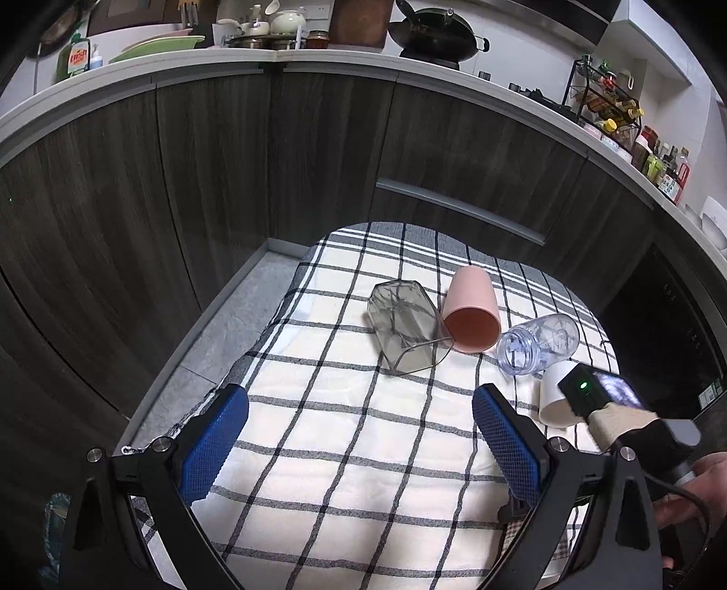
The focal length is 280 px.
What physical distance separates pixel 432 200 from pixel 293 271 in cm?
59.7

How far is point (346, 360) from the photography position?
0.301 m

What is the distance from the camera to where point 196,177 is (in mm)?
547

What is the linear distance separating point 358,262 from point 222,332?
64.1cm

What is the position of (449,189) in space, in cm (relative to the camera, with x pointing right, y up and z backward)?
(27.2, 36.7, -77.1)

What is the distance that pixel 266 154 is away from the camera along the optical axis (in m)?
0.812

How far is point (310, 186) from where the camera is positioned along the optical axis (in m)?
0.883

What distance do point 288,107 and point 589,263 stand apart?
45.40 inches

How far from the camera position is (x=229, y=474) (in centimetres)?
19.4

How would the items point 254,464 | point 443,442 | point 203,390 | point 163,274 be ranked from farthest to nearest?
point 203,390 → point 163,274 → point 443,442 → point 254,464

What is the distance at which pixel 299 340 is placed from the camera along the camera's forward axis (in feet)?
1.016

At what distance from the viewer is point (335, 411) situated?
0.258 metres

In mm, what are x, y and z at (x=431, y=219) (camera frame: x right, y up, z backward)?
(233, 291, -857)

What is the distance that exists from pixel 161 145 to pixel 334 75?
0.510 m

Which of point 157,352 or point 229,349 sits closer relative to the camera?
point 157,352

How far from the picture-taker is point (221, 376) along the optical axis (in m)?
0.751

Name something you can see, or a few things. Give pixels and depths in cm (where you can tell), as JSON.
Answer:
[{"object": "cloth", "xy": [346, 454], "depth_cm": 23.1}, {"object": "clear plastic bottle", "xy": [539, 345]}, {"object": "pink cup", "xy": [473, 313], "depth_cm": 30.0}, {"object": "grey glass cup", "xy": [402, 329]}, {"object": "white cup", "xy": [557, 400]}]

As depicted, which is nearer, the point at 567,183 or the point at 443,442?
the point at 443,442
